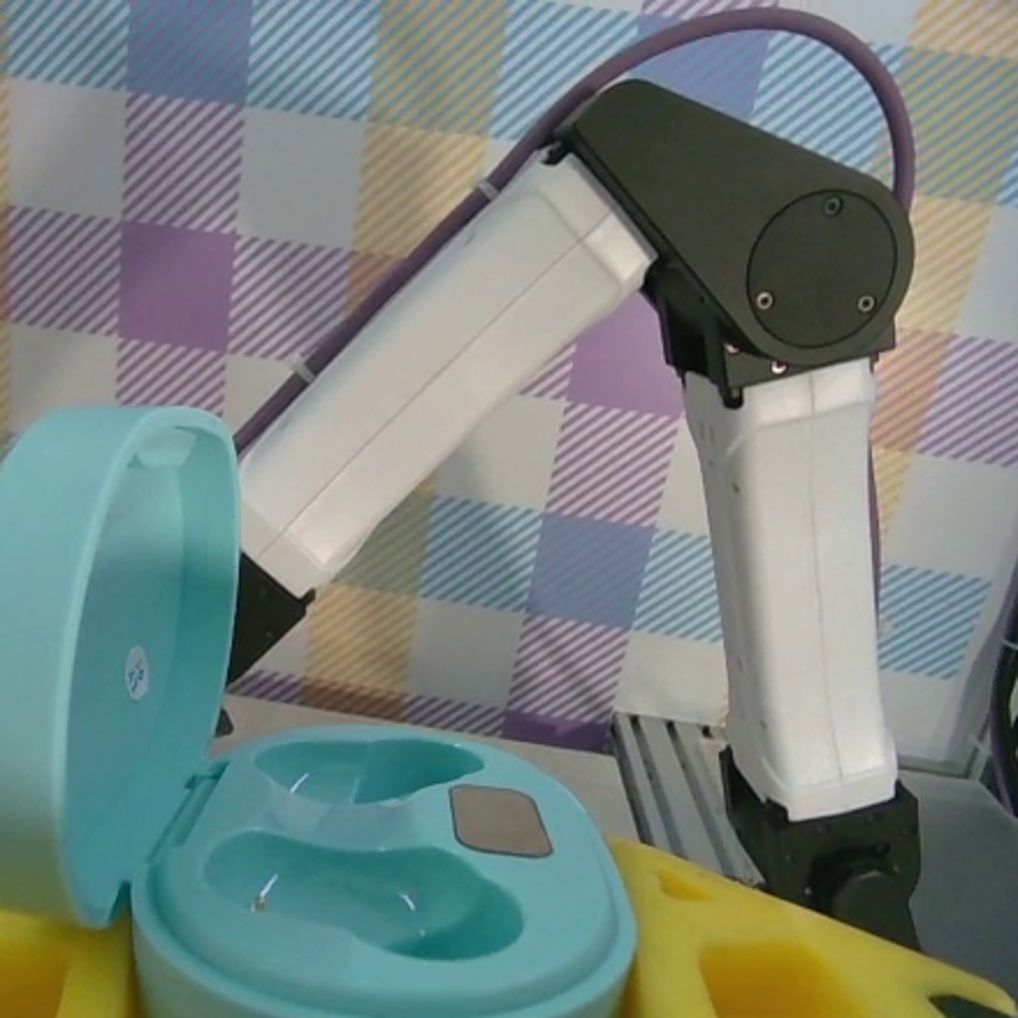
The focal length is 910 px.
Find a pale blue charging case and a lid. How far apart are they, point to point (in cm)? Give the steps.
Pale blue charging case: at (381, 914), depth ≈ 7.1 cm
Lid: at (93, 754), depth ≈ 7.0 cm
Offset in the image plane ≈ 2.6 cm
Depth offset = 7.1 - 7.0 = 0.1 cm
Distance = √(offset in the image plane² + depth offset²) = √(2.6² + 0.1²) = 2.6 cm
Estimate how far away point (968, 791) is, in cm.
71.7
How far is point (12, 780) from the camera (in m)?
0.055
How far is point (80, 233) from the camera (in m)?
0.691
